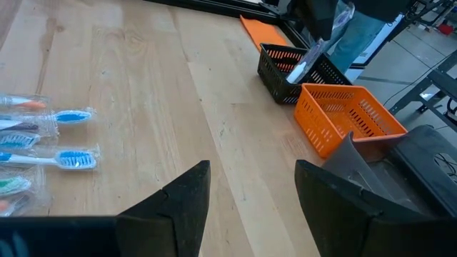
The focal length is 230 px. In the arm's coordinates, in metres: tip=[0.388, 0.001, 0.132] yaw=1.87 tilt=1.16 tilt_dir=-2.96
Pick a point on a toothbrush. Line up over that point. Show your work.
Toothbrush: pixel (68, 160)
Spot straight below the gripper: (199, 255)
Error right in the image ≈ -0.128 m
Error up in the image ≈ 0.058 m
Image right, in the arm's axes = (cos(yaw), sin(yaw)) = (cos(1.87), sin(1.87)) = (-0.295, 0.956)
Image up, in the arm's axes = (-sin(yaw), cos(yaw)) = (-0.956, -0.295)
Move = error right · image right + error up · image up = -0.128 · (-0.295, 0.956) + 0.058 · (-0.956, -0.295) = (-0.018, -0.139) m
Target = tip + move = (0.388, 0.001) + (-0.018, -0.139) = (0.370, -0.138) m
Distance to move = √((-0.018)² + (-0.139)²) = 0.140 m
Lined up to begin with (within 0.02 m)? 0.140 ≥ 0.02, so no
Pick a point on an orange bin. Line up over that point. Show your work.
Orange bin: pixel (338, 110)
Spot straight below the gripper: (199, 255)
Error right in the image ≈ 0.235 m
Error up in the image ≈ 0.264 m
Image right, in the arm's axes = (cos(yaw), sin(yaw)) = (cos(1.87), sin(1.87)) = (-0.295, 0.956)
Image up, in the arm's axes = (-sin(yaw), cos(yaw)) = (-0.956, -0.295)
Move = error right · image right + error up · image up = 0.235 · (-0.295, 0.956) + 0.264 · (-0.956, -0.295) = (-0.322, 0.147) m
Target = tip + move = (0.388, 0.001) + (-0.322, 0.147) = (0.066, 0.148) m
Distance to move = √((-0.322)² + 0.147²) = 0.354 m
Lined up to begin with (within 0.02 m)? 0.354 ≥ 0.02, so no
